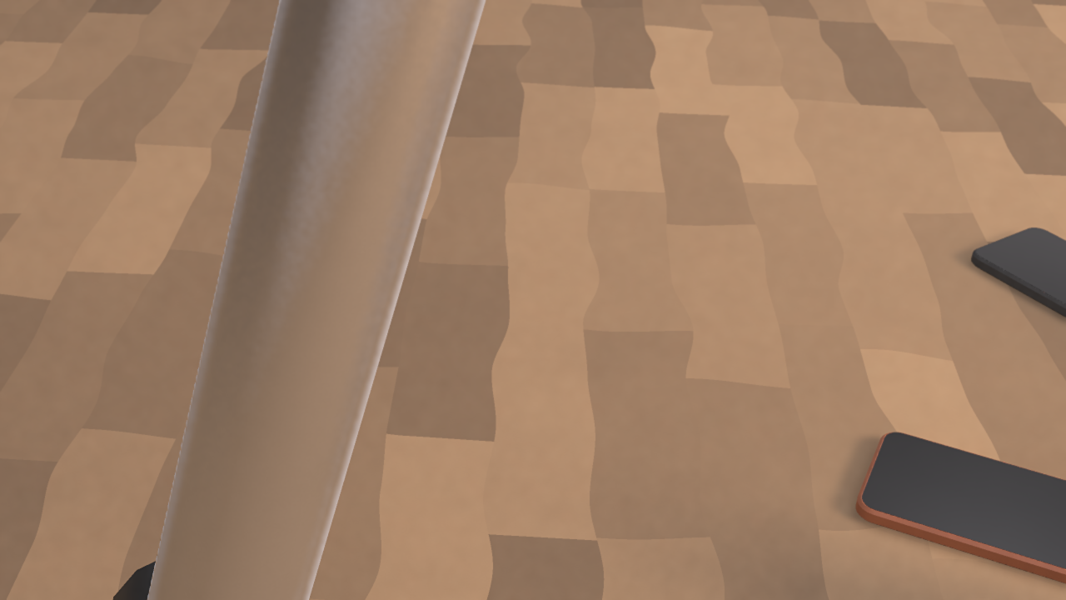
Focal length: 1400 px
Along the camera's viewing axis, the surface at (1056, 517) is 690 mm out.
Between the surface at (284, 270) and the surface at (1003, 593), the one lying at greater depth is the surface at (1003, 593).
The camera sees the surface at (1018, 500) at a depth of 700 mm.
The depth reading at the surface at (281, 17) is 315 mm.
